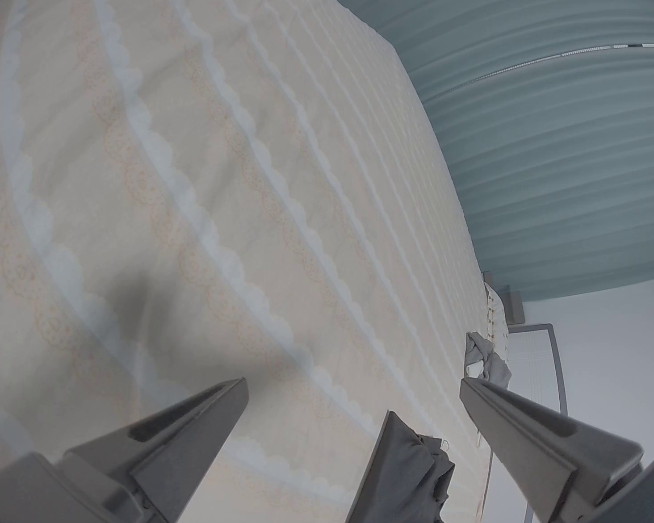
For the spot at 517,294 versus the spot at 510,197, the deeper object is the spot at 517,294.
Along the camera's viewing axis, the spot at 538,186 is 1.04 meters out.
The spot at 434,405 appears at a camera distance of 0.34 meters.
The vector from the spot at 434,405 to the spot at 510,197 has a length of 1.45 meters.
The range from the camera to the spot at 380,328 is 0.25 meters.
